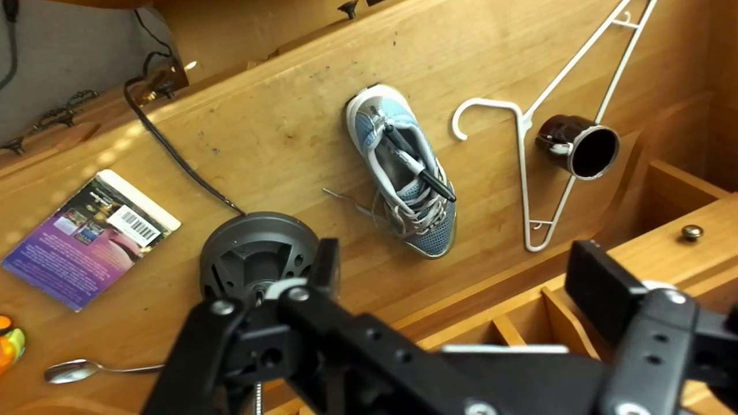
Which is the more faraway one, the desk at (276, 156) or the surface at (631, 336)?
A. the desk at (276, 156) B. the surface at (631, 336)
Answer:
A
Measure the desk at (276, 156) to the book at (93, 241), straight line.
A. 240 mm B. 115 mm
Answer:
A
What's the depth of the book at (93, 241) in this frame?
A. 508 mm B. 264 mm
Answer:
A
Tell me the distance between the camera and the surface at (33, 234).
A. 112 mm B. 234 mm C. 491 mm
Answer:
C
